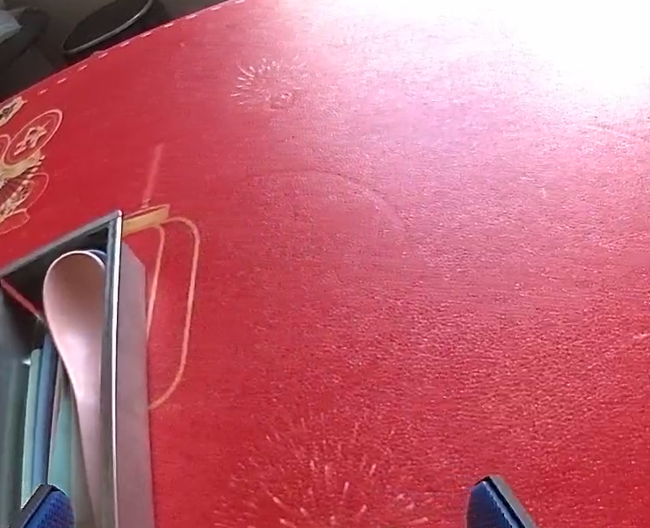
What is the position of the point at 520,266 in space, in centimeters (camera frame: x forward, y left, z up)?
(23.6, -8.9, 0.1)

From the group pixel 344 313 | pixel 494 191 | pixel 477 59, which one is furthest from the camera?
pixel 477 59

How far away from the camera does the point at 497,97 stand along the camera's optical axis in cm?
31.3

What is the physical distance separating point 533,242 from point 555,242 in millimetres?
11

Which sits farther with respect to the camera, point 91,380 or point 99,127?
point 99,127

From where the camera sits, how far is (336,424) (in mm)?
212

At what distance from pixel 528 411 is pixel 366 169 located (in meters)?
0.161

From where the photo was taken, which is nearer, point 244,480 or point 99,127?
point 244,480

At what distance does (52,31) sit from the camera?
1176 mm

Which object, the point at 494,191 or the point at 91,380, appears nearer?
the point at 91,380

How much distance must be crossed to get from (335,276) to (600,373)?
5.08 inches

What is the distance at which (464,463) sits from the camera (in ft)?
0.619

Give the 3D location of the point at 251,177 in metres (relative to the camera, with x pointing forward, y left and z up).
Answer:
(0.325, 0.043, 0.053)

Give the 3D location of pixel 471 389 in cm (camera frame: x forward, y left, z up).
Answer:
(20.6, -5.9, -4.8)

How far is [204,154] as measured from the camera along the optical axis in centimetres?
35.5

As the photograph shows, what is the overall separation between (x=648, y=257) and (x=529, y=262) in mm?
60

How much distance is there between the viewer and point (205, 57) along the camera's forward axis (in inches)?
17.78

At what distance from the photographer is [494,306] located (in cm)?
22.7

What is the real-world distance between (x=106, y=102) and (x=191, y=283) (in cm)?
27.3

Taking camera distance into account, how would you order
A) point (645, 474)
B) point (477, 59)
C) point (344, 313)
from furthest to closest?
point (477, 59)
point (344, 313)
point (645, 474)

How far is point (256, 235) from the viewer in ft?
0.959

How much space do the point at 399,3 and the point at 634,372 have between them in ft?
1.160

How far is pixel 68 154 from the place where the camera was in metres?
0.423
